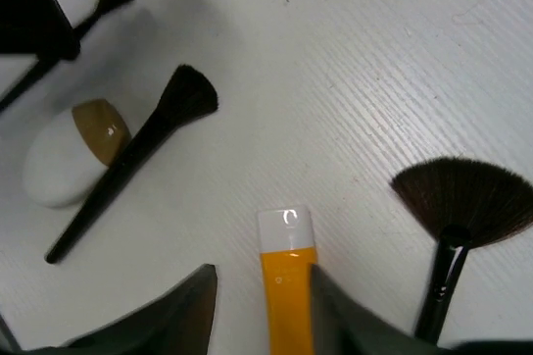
### If detections are sorted by top-left-origin y in descending order, which comes first, the sponge or the orange white-capped tube?
the orange white-capped tube

### Which way should the wrist shift in the image, left or right, to go from hovering above the sponge to hovering above the orange white-capped tube?
right

### To slide the sponge away from the centre of the photo, which side of it should you push on, left or right?
right

